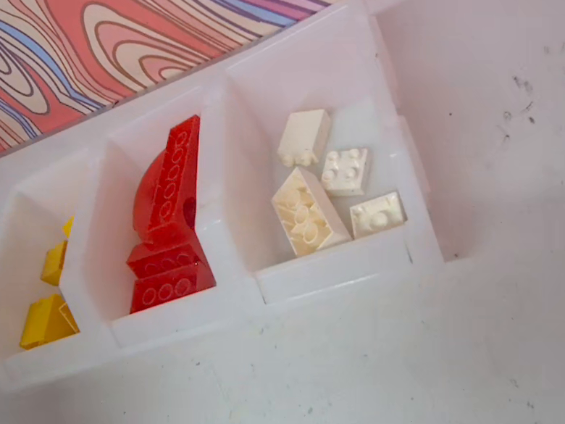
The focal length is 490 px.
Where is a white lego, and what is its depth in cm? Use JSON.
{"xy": [309, 218], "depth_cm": 33.3}
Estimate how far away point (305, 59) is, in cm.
36.3
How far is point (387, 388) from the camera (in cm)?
27.4
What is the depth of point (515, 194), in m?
0.287
